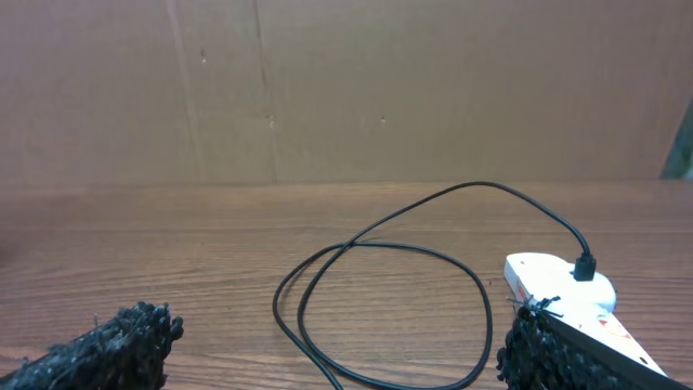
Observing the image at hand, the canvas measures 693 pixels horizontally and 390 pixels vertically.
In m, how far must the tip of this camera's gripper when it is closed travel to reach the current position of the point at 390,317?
0.260

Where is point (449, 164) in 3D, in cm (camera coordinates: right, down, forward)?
(18.4, -5.0, 60.7)

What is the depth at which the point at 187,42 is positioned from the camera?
560mm

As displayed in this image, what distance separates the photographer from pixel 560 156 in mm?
586

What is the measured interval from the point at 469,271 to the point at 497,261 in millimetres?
42

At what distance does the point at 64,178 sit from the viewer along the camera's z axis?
684mm

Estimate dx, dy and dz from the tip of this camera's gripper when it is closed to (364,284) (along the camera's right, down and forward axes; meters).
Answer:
(0.023, 0.064, 0.288)

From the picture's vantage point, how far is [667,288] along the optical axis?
1.151 feet

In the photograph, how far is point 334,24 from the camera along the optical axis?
531 millimetres

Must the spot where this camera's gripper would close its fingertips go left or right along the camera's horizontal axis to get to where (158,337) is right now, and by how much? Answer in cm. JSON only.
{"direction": "left", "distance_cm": 4.6}

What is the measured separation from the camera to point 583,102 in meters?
0.547

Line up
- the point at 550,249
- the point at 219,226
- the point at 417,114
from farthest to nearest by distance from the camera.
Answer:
the point at 417,114, the point at 219,226, the point at 550,249

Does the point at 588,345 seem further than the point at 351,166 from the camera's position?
No

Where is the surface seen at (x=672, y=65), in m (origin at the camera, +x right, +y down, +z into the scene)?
(0.485, -0.188, 0.514)

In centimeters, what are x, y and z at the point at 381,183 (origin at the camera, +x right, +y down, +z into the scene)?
(6.7, -1.7, 61.8)

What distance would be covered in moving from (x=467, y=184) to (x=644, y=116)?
0.289m

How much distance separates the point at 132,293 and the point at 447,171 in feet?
1.629

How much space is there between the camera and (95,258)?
45.7 cm

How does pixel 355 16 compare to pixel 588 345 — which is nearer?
pixel 588 345

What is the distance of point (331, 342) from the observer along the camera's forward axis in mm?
314

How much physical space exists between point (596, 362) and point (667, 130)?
27.07 inches

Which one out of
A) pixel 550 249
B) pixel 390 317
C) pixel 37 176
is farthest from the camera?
pixel 37 176

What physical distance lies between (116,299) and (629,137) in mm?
763

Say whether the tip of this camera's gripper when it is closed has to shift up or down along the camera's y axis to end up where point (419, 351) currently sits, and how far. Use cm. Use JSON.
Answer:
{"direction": "down", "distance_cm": 10.1}

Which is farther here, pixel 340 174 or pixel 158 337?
pixel 340 174

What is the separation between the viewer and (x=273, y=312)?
1.133ft

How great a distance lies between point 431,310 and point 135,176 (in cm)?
60.3
